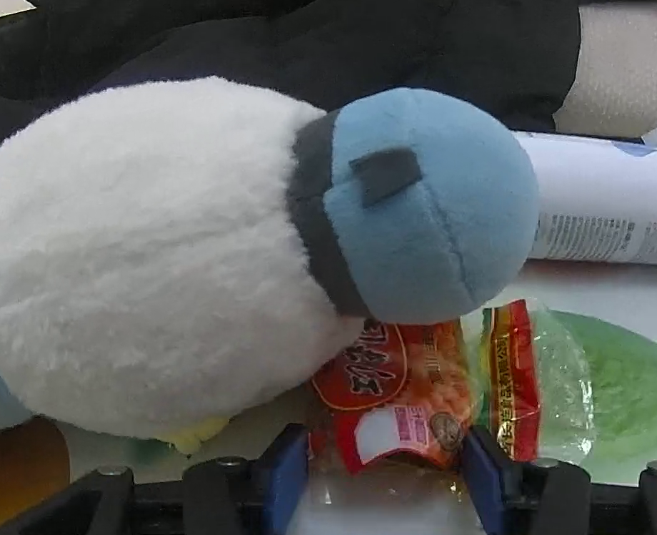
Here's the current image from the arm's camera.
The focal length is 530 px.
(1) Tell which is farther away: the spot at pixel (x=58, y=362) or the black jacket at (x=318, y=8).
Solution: the black jacket at (x=318, y=8)
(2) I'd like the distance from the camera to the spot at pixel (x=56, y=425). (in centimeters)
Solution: 17.6 cm
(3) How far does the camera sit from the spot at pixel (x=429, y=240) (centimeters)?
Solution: 11.5 cm
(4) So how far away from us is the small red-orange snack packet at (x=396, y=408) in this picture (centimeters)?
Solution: 14.3 cm
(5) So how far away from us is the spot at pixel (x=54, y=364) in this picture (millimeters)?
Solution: 111 mm
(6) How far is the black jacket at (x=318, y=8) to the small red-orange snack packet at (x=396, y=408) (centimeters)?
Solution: 24.4 cm
